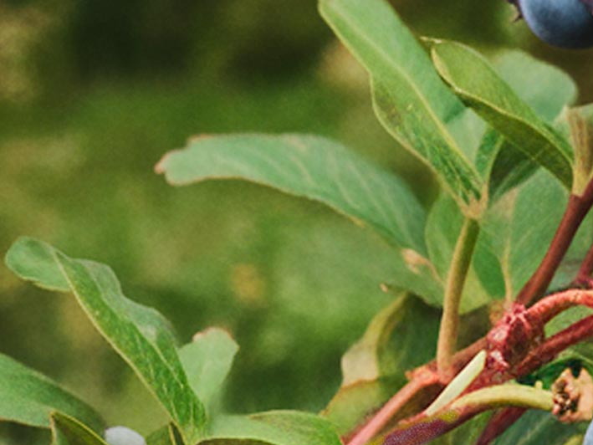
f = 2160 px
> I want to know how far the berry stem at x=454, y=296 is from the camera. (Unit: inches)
From where the picture was taken, the berry stem at x=454, y=296 is about 9.3 in away.
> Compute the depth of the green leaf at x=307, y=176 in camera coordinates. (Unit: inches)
From where the picture was taken, the green leaf at x=307, y=176 is about 10.6 in away.
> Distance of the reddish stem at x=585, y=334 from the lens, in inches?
The reddish stem at x=585, y=334 appears at a camera distance of 9.0 in.
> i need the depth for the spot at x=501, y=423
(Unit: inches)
The depth of the spot at x=501, y=423 is 9.6 in.
